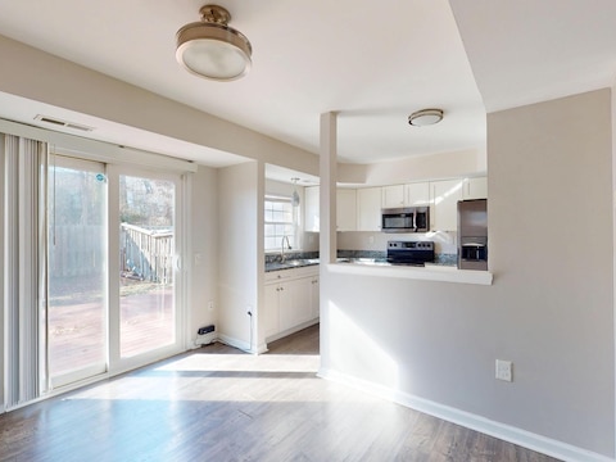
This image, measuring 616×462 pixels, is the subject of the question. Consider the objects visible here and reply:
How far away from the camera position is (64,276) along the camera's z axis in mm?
2620

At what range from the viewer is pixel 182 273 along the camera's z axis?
137 inches

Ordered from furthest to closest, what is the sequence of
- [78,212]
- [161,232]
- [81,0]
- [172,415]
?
[161,232] > [78,212] > [172,415] > [81,0]

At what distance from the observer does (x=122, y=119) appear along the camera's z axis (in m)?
2.29

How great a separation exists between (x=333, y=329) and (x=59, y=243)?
8.16 feet

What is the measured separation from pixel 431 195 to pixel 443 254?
976mm

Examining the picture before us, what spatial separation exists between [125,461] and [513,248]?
2.74 m

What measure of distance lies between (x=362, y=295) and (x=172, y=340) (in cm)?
217

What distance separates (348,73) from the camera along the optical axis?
2226 mm

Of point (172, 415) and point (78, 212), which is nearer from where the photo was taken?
point (172, 415)

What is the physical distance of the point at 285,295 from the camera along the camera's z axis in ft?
13.4

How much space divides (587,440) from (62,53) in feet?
12.9

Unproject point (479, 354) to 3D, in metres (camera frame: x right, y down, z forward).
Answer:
(1.16, 0.85, 2.25)

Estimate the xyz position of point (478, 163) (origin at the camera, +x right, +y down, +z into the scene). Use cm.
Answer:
(217, -87, 423)

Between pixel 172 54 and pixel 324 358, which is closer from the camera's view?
pixel 172 54

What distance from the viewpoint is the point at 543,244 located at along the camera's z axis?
82.4 inches

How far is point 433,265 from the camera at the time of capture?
4.95 metres

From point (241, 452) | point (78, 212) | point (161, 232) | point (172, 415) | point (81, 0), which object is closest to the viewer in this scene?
point (81, 0)

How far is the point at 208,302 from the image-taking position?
3757 mm

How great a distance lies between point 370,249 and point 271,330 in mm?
2671

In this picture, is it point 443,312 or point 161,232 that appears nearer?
point 443,312

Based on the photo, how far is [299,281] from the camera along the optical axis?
14.3ft

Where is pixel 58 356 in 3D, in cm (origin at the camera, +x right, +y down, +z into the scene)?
(-213, 107, 259)
